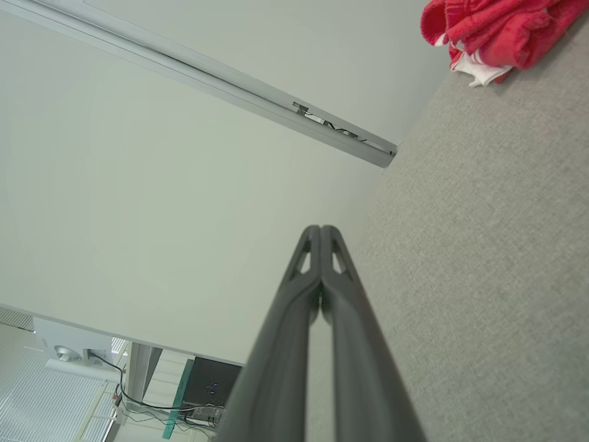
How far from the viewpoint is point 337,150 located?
2.311 ft

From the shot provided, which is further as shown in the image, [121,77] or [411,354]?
[121,77]

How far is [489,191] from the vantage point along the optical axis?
20.1cm

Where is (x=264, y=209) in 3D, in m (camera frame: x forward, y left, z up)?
(0.812, 0.077, 0.032)

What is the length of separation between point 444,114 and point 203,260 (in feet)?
2.60

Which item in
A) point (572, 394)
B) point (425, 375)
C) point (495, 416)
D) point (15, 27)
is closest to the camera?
point (572, 394)

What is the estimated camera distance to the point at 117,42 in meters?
0.61

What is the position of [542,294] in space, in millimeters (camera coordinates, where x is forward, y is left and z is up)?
(144, -130, -39)

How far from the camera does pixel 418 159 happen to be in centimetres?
32.6

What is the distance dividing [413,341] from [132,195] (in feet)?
2.60

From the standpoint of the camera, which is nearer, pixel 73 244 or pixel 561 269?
pixel 561 269

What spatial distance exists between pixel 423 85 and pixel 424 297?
0.54 m

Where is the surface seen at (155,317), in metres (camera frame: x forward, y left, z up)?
(1.097, 0.481, -0.336)

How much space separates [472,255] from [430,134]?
176 mm

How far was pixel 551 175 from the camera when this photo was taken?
0.523 ft

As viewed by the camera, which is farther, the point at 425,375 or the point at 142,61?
the point at 142,61

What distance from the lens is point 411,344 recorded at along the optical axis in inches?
8.91

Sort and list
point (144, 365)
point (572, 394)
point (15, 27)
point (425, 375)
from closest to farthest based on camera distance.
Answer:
point (572, 394), point (425, 375), point (15, 27), point (144, 365)

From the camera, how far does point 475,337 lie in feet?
0.57

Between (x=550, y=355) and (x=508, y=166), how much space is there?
12.1 cm

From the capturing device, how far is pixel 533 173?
0.17 meters

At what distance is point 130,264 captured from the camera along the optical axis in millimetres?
956

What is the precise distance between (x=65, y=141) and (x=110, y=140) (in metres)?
0.11
